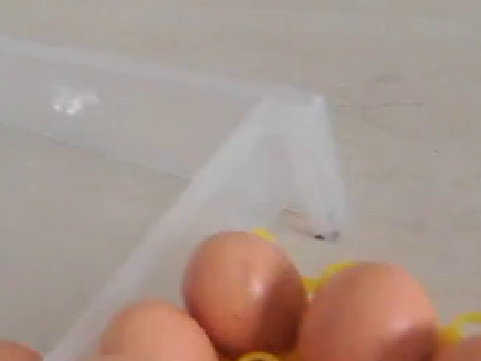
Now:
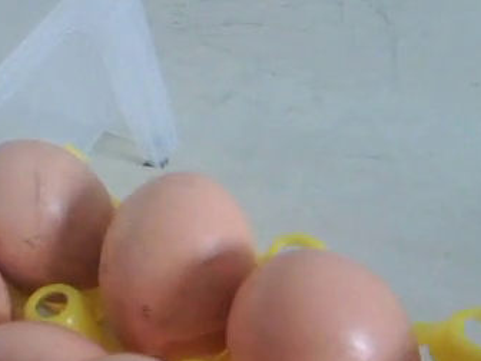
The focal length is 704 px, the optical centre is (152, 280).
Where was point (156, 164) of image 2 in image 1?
[327, 236]
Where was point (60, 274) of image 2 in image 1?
[263, 344]
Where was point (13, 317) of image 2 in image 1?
out of view
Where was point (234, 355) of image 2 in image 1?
out of view
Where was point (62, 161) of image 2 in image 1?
[262, 248]
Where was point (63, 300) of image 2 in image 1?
out of view
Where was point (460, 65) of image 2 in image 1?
out of view
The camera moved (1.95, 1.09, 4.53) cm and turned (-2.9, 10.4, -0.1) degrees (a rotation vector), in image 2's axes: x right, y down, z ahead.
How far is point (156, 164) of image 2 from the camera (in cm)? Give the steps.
Same point in image 1: (327, 236)
Lens distortion: small
Without the rotation = (327, 236) rotated by (2.9, -10.4, 0.1) degrees = (196, 202)
Disparity in x = 196 − 156 = 40 px
Pixels from centre = 196 − 152 = 44 px
Depth = (focal length × move right − pixels from centre × move ahead) ÷ disparity = (704 × 1.95 − 44 × 4.53) ÷ 40 = (1372.8 − 199.32) ÷ 40 = 1173.48 ÷ 40 = 29.3 cm
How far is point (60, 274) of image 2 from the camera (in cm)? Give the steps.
Same point in image 1: (263, 344)
Lens distortion: small
Without the rotation = (263, 344) rotated by (2.9, -10.4, 0.1) degrees = (134, 308)
Disparity in x = 134 − 60 = 74 px
Pixels from centre = 134 − 152 = -18 px
Depth = (focal length × move right − pixels from centre × move ahead) ÷ disparity = (704 × 1.95 − (-18) × 4.53) ÷ 74 = (1372.8 − (-81.54)) ÷ 74 = 1454.34 ÷ 74 = 19.7 cm
